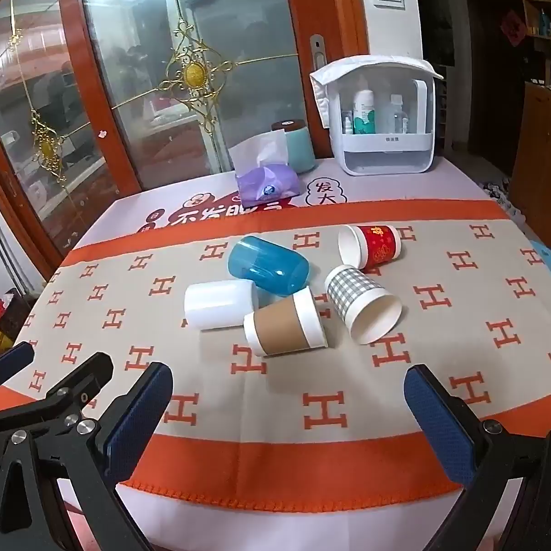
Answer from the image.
In the picture, would the brown paper cup located at (289, 325) be moved right or left to get to the white storage box located at (383, 152)?
[1] left
[2] right
2
Given the location of the brown paper cup located at (289, 325), what camera-frame translation (left/right, up/down, forward/back) would bring the purple tissue pack located at (267, 183) to it?
[1] right by 4.9 centimetres, up by 28.0 centimetres and back by 28.7 centimetres
[2] right by 4.9 centimetres, down by 28.0 centimetres and back by 28.7 centimetres
[3] left by 4.9 centimetres, up by 28.0 centimetres and back by 28.7 centimetres
[4] left by 4.9 centimetres, down by 28.0 centimetres and back by 28.7 centimetres
2
left or right: which way does the white cup located at (216, 304) go to reach the white storage box located at (383, 152)?
[1] left
[2] right
2
Does the brown paper cup located at (289, 325) measure less than 3 centimetres in width?
[1] No
[2] Yes
1
In the image, going from the white storage box located at (383, 152) to the white cup located at (216, 304), is the direction up or down?
[1] up
[2] down
2
